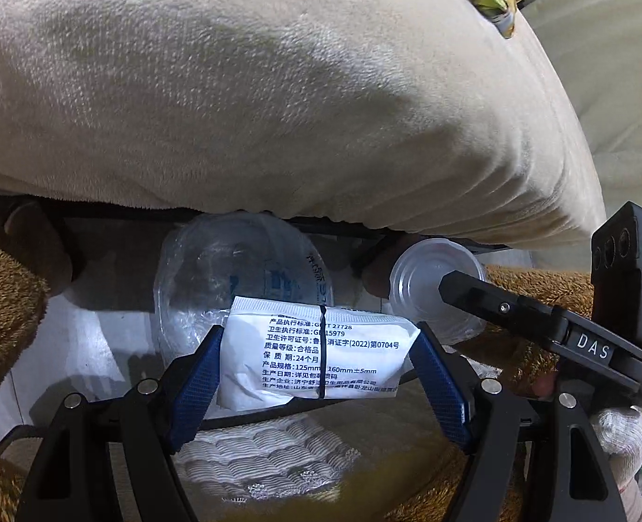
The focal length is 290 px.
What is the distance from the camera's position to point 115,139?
0.079 metres

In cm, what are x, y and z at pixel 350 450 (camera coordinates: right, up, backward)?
(3.6, -23.1, -29.7)

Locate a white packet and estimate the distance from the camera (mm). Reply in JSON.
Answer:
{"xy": [315, 355], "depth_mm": 98}

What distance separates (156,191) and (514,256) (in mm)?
1360

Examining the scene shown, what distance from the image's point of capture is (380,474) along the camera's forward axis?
0.797ft

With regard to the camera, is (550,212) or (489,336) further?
(489,336)

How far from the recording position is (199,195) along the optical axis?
14.6 cm

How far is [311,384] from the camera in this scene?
99 mm

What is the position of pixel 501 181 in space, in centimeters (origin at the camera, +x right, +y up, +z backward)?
(11.2, 4.9, -14.9)

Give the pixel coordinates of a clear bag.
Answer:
(245, 280)

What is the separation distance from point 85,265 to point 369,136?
1.560ft

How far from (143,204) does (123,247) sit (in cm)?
32.9

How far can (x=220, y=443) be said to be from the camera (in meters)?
0.305

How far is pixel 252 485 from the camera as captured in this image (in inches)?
8.88

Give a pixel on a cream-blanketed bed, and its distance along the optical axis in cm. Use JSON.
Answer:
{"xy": [273, 84], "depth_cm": 7.5}

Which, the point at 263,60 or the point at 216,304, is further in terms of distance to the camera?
the point at 216,304

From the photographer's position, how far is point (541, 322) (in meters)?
0.097

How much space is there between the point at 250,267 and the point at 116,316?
245 mm

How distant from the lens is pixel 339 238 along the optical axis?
603 mm

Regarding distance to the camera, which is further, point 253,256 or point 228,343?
point 253,256
